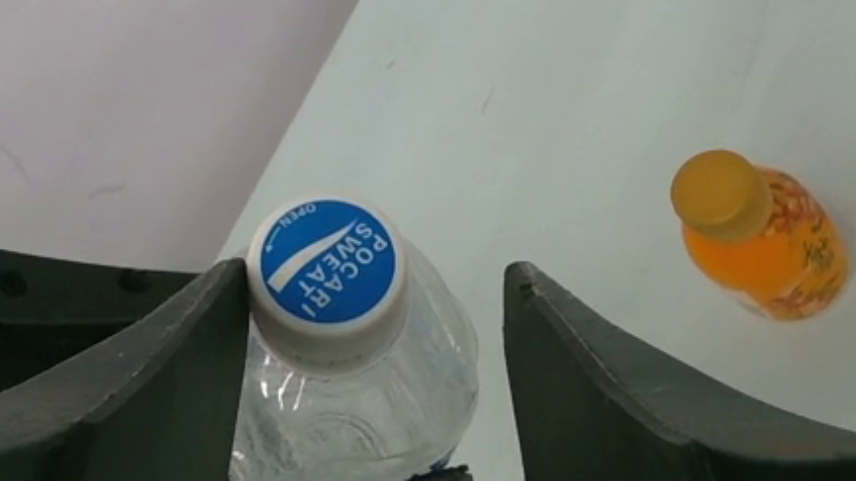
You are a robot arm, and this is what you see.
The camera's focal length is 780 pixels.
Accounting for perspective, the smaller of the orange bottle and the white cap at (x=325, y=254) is the white cap.
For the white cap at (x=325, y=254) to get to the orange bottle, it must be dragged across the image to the right.
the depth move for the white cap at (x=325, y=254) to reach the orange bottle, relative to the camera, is farther
